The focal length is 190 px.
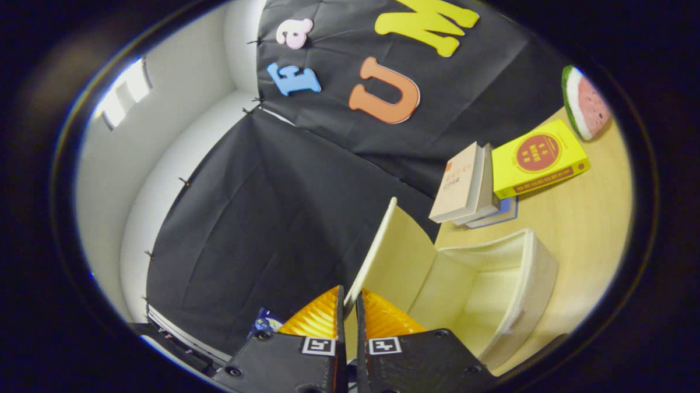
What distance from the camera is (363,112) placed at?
0.842m

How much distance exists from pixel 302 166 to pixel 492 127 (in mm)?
991

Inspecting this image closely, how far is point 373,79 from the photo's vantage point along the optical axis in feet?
2.141

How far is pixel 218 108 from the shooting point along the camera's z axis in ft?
4.920

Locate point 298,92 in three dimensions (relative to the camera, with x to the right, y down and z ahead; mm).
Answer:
(-311, -710, 917)

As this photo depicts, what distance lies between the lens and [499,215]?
14.26 inches

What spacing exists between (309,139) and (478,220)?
1.019 meters

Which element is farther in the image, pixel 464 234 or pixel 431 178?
pixel 431 178

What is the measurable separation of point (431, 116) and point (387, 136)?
10.53 inches

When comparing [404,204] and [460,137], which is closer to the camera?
[460,137]

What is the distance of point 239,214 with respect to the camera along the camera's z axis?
951mm

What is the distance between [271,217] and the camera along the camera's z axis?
3.203 feet

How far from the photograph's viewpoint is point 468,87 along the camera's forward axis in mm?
460

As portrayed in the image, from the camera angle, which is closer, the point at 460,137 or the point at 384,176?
the point at 460,137

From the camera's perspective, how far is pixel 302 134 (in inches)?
43.40

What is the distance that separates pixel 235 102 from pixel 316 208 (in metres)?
1.728

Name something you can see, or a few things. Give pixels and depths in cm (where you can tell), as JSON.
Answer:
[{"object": "cream storage box", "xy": [502, 287]}, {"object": "wooden table", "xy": [590, 224]}, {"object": "toy watermelon slice", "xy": [586, 104]}, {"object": "black cloth wall", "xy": [269, 224], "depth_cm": 96.5}, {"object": "yellow book", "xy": [537, 159]}]

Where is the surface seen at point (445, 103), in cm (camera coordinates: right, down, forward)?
(36.9, -42.4, 58.1)
